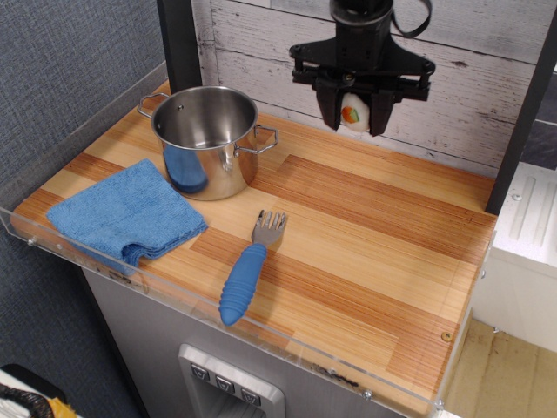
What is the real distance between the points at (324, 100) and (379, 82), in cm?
4.2
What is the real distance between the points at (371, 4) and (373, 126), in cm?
10.8
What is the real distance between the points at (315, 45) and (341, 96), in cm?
5.1
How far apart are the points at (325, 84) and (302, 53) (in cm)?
2.7
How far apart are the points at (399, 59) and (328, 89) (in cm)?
5.4
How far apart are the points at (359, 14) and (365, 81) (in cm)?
6.5
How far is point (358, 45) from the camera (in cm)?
34.7
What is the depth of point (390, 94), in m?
0.371
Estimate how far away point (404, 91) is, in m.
0.376
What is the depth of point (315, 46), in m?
0.382
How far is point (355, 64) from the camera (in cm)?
36.1
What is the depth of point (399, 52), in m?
0.370
